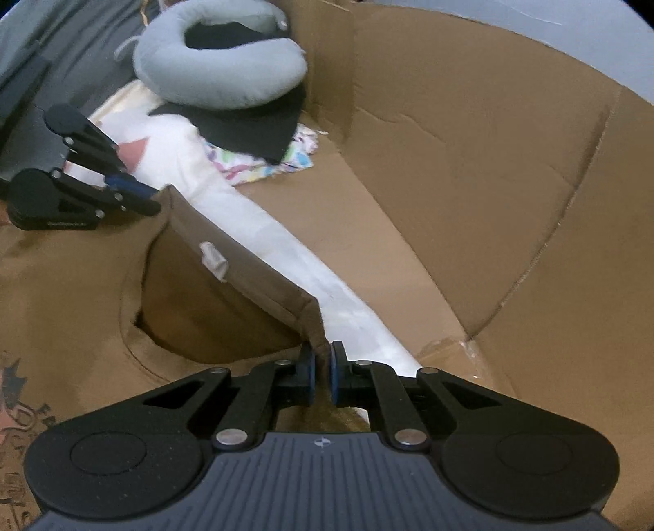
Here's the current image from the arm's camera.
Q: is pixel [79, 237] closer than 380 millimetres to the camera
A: Yes
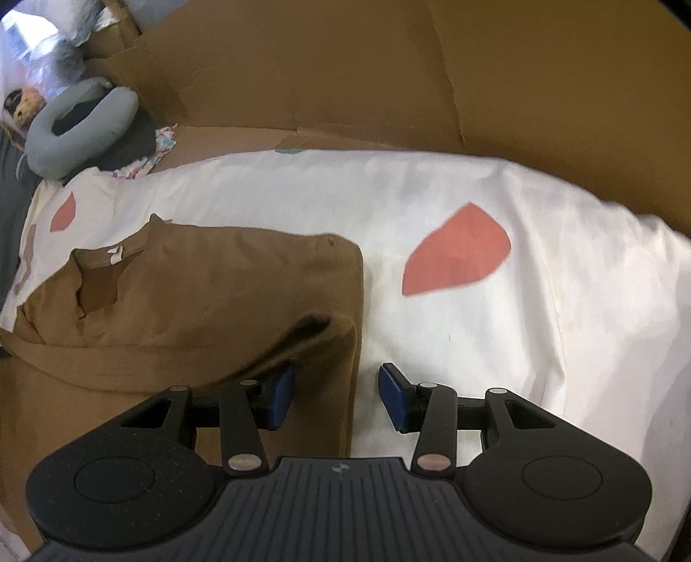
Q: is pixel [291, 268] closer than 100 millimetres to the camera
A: No
